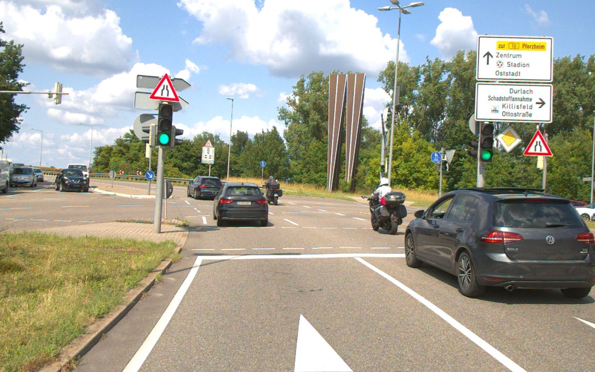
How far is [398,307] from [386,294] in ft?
2.28

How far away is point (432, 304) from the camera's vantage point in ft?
23.3

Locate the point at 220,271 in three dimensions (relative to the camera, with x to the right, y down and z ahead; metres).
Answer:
(-1.33, 1.41, 9.61)

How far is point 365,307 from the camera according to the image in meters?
6.92

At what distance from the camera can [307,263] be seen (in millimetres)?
10517

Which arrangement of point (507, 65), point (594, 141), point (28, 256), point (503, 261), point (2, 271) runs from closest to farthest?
point (503, 261) < point (2, 271) < point (28, 256) < point (507, 65) < point (594, 141)

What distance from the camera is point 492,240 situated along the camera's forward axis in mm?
7258

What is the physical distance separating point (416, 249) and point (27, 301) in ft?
21.6

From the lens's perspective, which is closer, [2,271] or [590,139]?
[2,271]

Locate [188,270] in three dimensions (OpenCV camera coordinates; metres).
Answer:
(-1.91, 1.41, 9.72)

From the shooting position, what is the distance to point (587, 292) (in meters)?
7.35

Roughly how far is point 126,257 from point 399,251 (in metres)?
6.12

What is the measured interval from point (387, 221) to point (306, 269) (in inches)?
301

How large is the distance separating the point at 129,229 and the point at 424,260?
359 inches

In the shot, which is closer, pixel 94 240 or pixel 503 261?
pixel 503 261

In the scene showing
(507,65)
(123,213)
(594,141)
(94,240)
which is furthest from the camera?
(594,141)

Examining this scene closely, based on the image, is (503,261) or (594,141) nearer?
(503,261)

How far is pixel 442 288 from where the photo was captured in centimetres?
829

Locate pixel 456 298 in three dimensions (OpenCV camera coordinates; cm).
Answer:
(216, 145, 757)

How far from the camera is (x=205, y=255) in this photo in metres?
11.6

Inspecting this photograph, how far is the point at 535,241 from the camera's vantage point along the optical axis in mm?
6899

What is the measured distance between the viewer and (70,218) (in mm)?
18656

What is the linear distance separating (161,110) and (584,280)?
37.1ft
